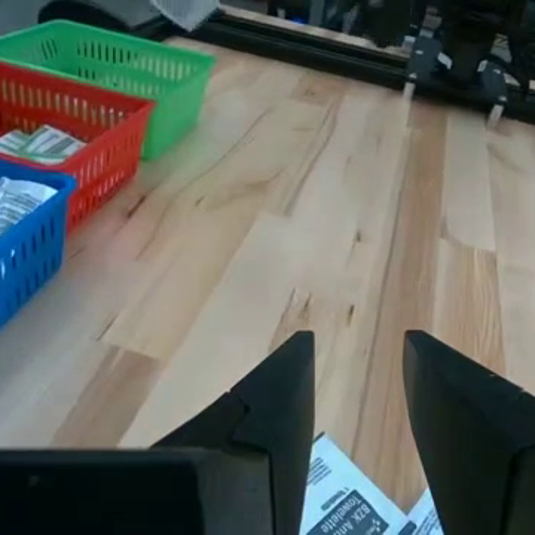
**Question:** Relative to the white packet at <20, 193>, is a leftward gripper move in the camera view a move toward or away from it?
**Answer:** Toward.

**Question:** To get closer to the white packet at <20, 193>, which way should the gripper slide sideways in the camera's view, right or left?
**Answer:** Left.

